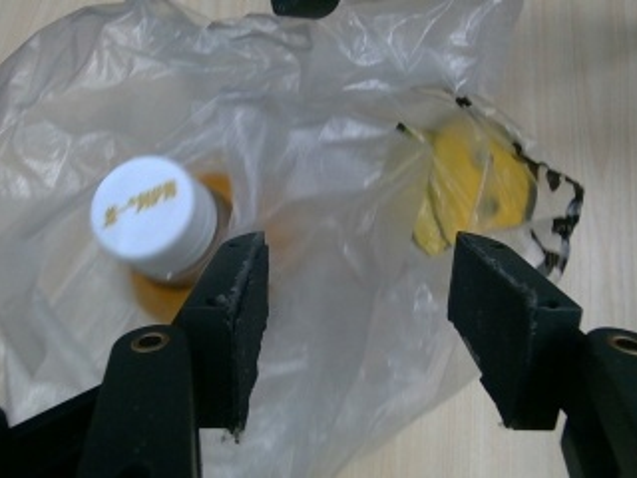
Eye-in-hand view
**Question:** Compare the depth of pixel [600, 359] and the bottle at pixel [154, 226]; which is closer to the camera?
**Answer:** pixel [600, 359]

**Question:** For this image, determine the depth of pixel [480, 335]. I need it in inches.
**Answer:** 3.5

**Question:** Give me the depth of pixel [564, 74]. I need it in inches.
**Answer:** 11.6

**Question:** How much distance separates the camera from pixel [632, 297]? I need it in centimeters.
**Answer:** 24.9

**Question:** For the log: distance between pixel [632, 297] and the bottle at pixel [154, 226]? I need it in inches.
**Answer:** 10.5

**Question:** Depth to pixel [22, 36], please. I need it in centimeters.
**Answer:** 35.6

